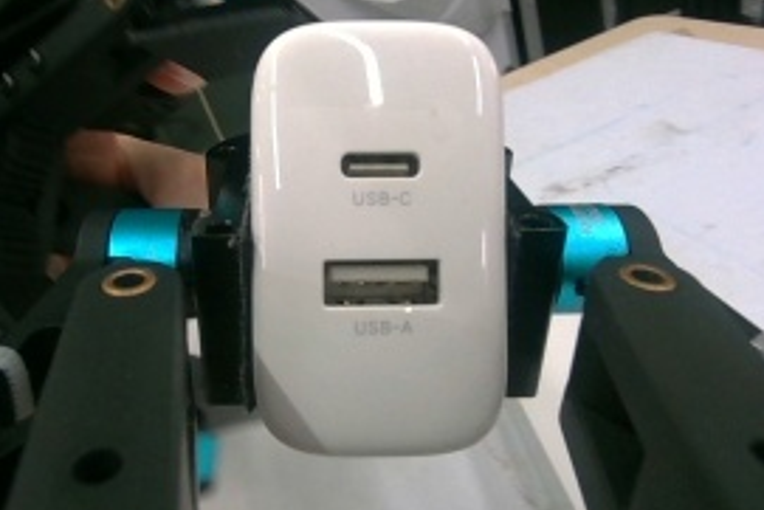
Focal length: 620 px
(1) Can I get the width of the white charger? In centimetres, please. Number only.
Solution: 3.5
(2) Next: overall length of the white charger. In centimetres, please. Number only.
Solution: 6.1
